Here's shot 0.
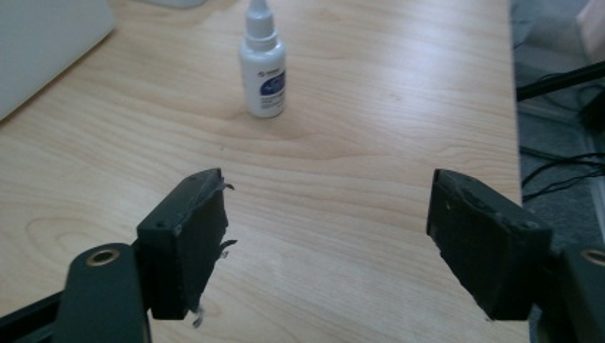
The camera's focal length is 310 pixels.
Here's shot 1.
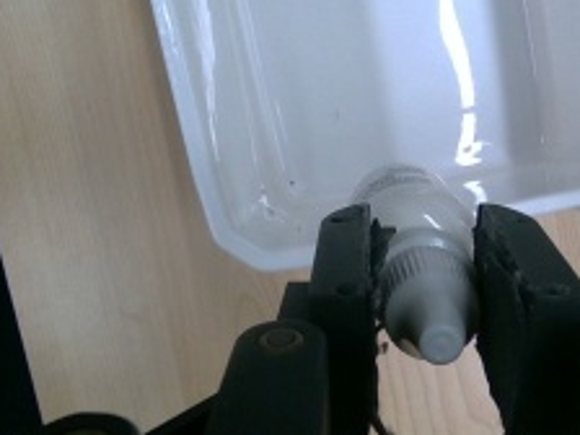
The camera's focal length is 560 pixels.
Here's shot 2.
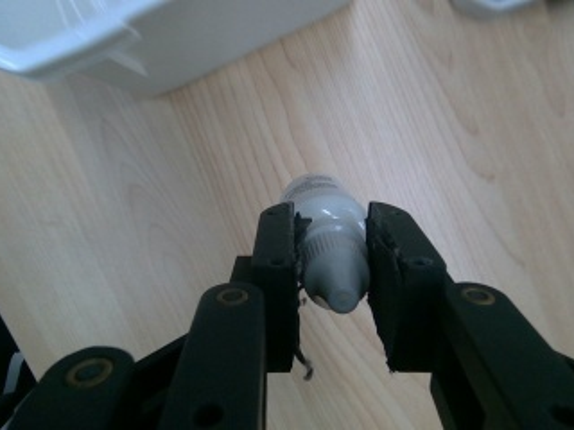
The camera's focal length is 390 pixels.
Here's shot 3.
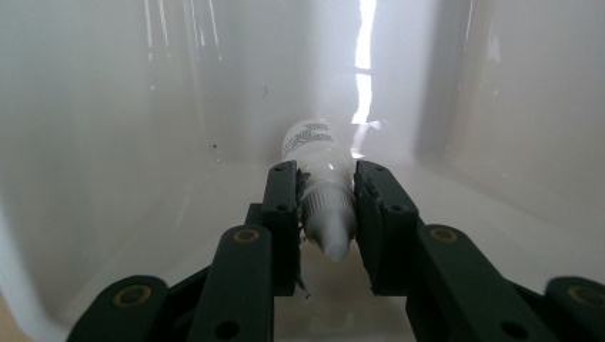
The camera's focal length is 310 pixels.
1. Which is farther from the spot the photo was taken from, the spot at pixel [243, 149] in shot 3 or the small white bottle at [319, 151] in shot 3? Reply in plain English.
The spot at pixel [243, 149] in shot 3 is the more distant one.
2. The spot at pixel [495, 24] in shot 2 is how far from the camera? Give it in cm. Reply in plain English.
About 24.1 centimeters.
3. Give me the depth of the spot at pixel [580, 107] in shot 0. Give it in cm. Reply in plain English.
Around 116.7 centimeters.
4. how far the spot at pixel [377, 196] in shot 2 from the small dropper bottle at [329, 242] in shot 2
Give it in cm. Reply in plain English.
~17.0 centimeters
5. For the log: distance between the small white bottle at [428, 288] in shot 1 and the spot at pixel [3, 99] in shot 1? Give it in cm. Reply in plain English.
My estimate is 29.5 centimeters.
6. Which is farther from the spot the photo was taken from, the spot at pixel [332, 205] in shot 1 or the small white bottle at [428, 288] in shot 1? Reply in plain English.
I'd go with the spot at pixel [332, 205] in shot 1.
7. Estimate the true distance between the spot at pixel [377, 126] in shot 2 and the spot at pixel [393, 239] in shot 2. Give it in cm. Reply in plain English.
About 18.0 centimeters.
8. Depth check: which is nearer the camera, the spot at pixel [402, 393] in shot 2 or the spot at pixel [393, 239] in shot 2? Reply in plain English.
That's the spot at pixel [393, 239] in shot 2.
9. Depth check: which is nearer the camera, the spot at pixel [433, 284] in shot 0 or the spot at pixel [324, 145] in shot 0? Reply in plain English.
The spot at pixel [433, 284] in shot 0 is closest.
